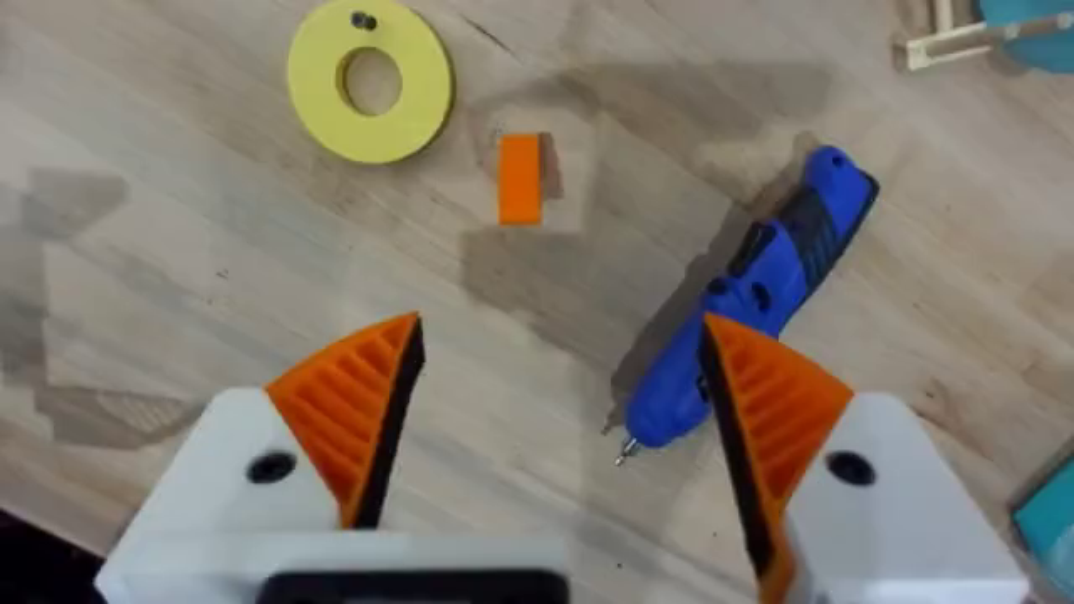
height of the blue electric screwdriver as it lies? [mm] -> It stands 44mm high.
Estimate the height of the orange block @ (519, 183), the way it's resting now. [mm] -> Its top is 88mm up.
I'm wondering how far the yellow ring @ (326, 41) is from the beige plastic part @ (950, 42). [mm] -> Around 336mm.
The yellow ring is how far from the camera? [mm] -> 331mm or so.
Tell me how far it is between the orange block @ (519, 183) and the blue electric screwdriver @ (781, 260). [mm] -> ~158mm
